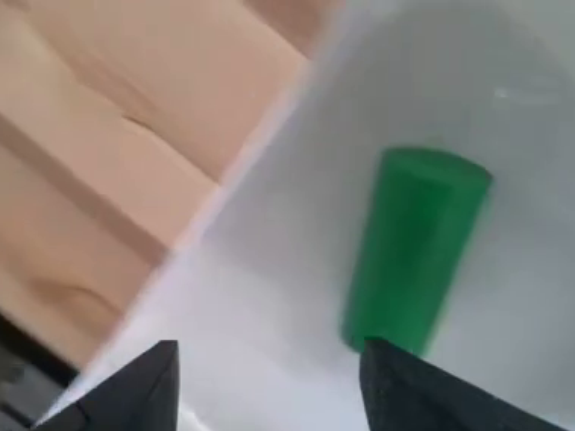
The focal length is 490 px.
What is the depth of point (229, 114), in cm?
16.2
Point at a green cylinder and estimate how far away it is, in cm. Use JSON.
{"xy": [433, 184], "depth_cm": 13.8}
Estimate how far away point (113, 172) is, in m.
0.186
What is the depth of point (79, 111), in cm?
17.8
